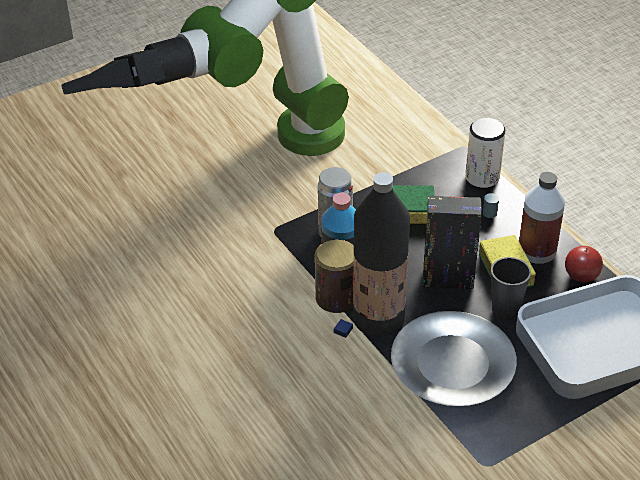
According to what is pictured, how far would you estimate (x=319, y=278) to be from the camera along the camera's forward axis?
6.704ft

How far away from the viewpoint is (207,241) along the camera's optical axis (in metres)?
2.218

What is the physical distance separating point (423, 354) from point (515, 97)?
5.731 feet

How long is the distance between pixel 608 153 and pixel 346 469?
6.004 ft

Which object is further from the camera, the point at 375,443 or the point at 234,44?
the point at 234,44

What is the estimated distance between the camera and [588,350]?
2015 mm

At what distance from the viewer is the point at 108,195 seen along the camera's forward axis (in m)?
2.312

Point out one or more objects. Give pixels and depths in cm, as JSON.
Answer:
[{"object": "bottle", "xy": [380, 260], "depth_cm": 192.3}, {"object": "can", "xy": [485, 152], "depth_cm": 225.1}]

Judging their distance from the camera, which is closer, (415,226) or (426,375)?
(426,375)

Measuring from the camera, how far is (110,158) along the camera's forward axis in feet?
7.845

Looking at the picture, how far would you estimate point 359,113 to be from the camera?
2.486 m

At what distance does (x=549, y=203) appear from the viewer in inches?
81.96

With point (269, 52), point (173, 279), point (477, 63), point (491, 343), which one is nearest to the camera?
point (491, 343)

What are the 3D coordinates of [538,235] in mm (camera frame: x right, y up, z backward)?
(379, 8, -2122)

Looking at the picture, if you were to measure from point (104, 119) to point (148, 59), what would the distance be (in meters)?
0.500

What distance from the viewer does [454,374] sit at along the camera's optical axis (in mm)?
1980

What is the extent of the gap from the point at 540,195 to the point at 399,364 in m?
0.384

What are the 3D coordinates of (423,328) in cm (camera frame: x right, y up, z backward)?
(17.3, -14.8, -204.3)
